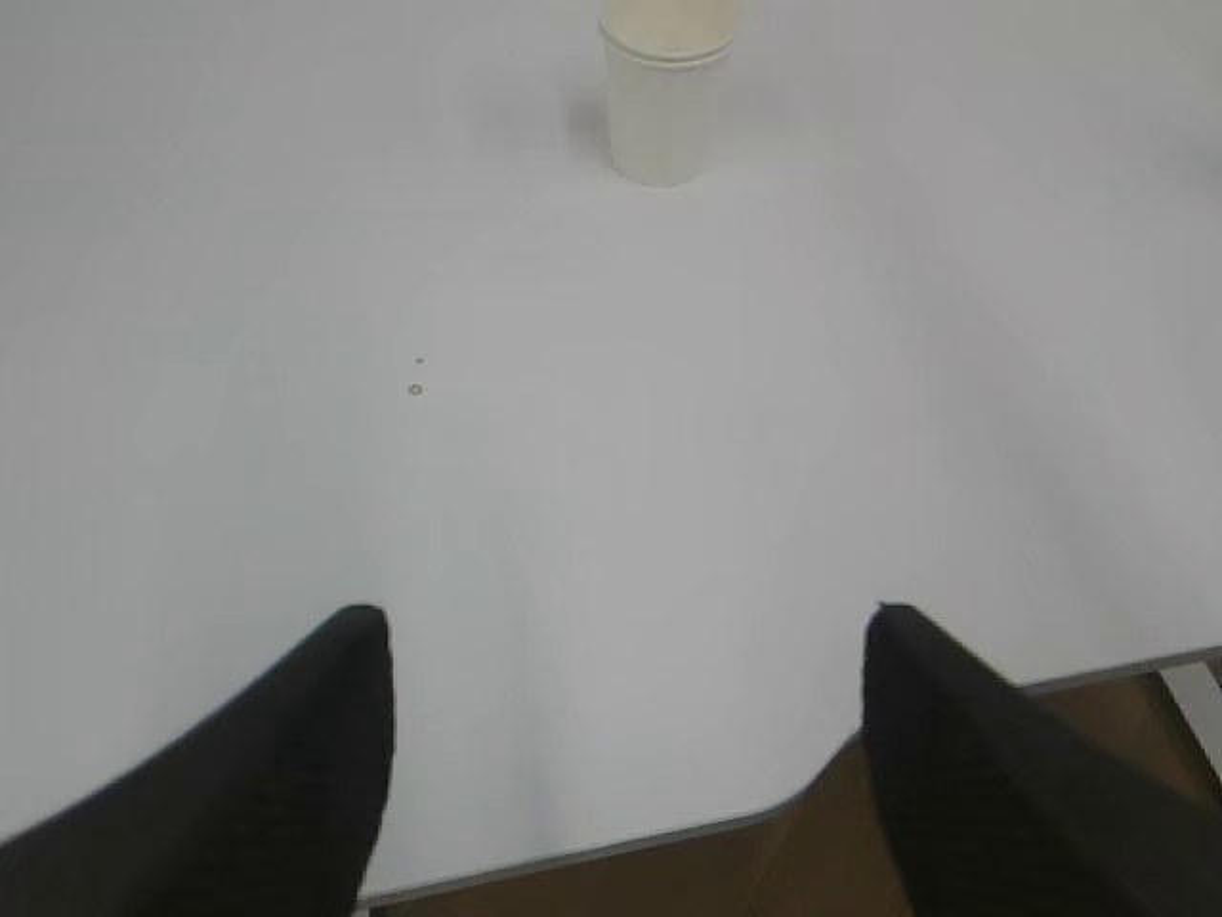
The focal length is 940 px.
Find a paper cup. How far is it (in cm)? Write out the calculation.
Pixel: (665, 94)
Endpoints: (606, 93), (715, 93)
Apparent size = 715 - 606 = 109 px
True size ~ 5.7 cm
Distance = focal length * true size / apparent size = 940 * 5.7 / 109 = 49.2 cm
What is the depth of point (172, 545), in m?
0.384
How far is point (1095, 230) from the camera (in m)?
0.511
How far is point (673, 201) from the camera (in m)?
0.518
